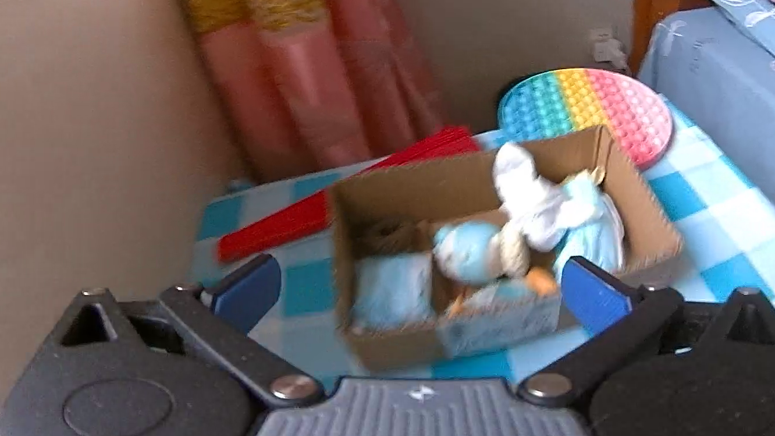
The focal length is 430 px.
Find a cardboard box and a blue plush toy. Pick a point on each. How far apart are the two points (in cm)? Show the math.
Cardboard box: at (453, 189), depth ≈ 34.9 cm
Blue plush toy: at (472, 252), depth ≈ 29.1 cm
Difference across the image ≈ 4.0 cm
Depth difference = 34.9 − 29.1 = 5.8 cm
Total distance = √(difference across the image² + depth difference²) = √(4.0² + 5.8²) = 7.0 cm
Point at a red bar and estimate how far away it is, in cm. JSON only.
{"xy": [304, 218], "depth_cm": 39.2}
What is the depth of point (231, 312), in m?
0.10
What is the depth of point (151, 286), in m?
0.31
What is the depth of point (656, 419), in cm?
4.6
